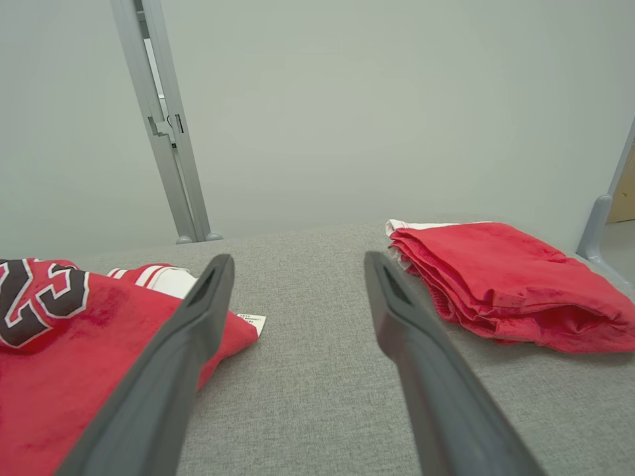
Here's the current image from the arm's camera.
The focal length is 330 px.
Which has the larger depth value, the spot at pixel (325, 182) or the grey metal post at (161, 125)?
Answer:
My answer is the spot at pixel (325, 182).
I'd like the distance from the camera to the plain pale wall at (326, 100).
Answer:
Its depth is about 63.7 cm.
How far from the camera would you say the spot at pixel (268, 414) is?
Answer:
Estimated at 21.0 cm.
